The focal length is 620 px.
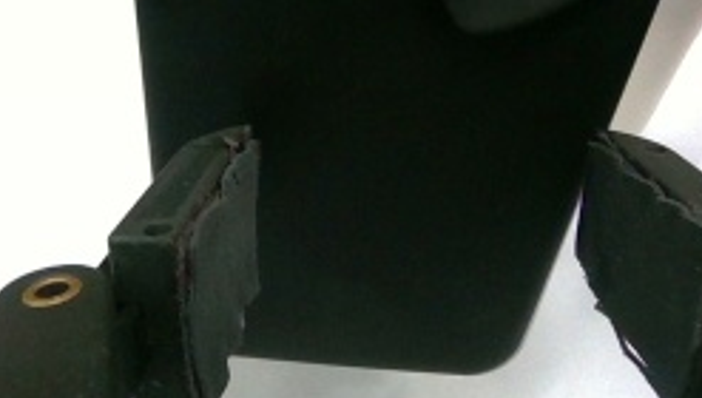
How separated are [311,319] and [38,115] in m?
0.212

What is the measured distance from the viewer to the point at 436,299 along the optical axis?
0.420 ft

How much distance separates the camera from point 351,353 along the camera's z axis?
0.145 m

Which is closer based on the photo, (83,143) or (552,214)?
(552,214)

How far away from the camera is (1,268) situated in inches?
9.42

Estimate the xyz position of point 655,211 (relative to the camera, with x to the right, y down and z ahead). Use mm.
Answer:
(39, 2, 79)

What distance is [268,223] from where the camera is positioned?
0.117 meters

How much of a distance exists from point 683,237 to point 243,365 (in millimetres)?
168

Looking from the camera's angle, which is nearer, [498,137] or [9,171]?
[498,137]

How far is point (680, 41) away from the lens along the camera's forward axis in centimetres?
20.3

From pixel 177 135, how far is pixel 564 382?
163 mm

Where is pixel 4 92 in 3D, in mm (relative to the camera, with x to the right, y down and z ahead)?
(-166, -51, 295)

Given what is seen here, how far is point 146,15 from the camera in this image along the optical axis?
0.293 feet

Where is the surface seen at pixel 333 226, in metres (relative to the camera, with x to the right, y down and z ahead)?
(-0.003, 0.005, 0.117)

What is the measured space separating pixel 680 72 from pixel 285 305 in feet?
0.804

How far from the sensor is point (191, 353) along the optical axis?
0.077m

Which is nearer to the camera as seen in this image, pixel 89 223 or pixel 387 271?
pixel 387 271

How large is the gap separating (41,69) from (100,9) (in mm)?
49

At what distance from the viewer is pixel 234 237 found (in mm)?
89

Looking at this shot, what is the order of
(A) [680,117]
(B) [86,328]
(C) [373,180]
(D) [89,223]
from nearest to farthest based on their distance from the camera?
(B) [86,328]
(C) [373,180]
(D) [89,223]
(A) [680,117]

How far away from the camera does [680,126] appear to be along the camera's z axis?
0.268m

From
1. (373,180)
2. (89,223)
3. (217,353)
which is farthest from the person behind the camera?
(89,223)

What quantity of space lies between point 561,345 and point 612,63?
0.488 feet
